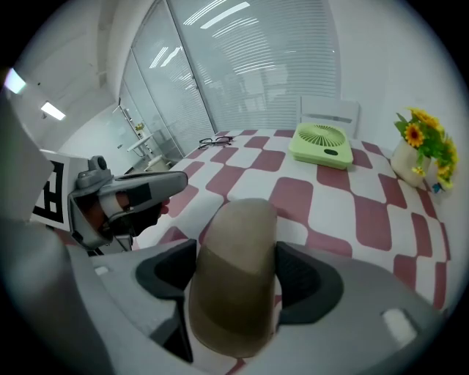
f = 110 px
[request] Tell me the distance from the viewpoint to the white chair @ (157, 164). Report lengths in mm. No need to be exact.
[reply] Depth: 1709 mm.
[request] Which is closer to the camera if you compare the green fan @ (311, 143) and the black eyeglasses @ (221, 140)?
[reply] The closer one is the green fan.
